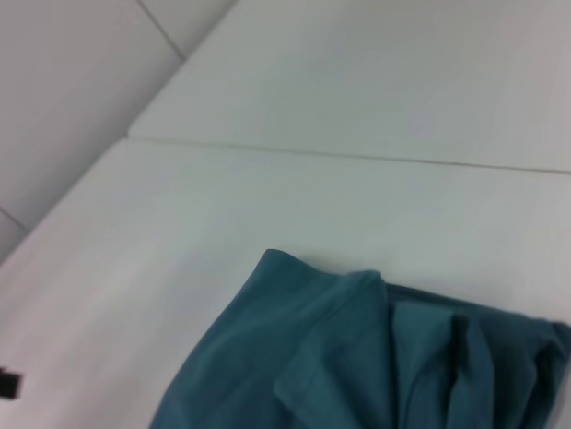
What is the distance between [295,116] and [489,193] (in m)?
0.291

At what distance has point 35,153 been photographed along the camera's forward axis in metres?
0.885

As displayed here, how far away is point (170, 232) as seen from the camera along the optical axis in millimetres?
645

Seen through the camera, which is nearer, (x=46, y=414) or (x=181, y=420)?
(x=181, y=420)

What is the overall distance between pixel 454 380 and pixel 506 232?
128 mm

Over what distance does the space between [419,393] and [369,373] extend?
3.6cm

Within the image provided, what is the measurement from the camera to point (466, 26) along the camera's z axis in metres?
0.616

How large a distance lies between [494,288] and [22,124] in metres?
0.746

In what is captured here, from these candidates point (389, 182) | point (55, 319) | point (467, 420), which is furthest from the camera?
point (55, 319)

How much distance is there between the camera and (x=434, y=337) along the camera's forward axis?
36.8cm

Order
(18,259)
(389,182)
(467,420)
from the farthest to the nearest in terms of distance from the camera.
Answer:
(18,259) > (389,182) > (467,420)

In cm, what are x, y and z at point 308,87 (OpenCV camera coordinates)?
(2.8, -16.0, 70.5)

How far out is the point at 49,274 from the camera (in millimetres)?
724

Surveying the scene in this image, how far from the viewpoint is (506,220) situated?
0.422 meters

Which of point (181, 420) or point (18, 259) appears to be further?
point (18, 259)

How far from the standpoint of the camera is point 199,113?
814 millimetres

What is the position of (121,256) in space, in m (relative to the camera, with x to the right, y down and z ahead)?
(-0.194, 0.049, 0.665)

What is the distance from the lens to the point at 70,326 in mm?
621

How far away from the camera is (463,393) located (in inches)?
13.32

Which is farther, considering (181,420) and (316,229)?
(316,229)

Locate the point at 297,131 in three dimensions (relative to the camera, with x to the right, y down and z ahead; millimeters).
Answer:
(13, -97, 651)

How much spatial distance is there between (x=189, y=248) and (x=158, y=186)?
160mm

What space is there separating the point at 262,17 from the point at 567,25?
527mm
